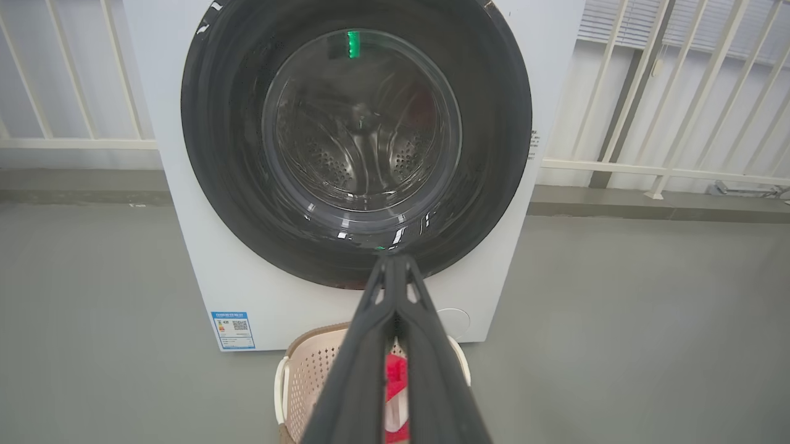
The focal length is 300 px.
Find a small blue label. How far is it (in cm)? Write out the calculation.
Pixel: (231, 322)
Opposite edges: (216, 330), (250, 330)
Size in pixels = 250 - 216 = 34 px
Real size ≈ 6.6 cm
Depth = focal length * real size / size in pixels = 300 * 6.6 / 34 = 58.2 cm
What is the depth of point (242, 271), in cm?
51.8
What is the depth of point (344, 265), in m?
0.49
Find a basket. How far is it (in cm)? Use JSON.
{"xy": [303, 369], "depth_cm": 51.3}
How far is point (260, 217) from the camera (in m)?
0.45
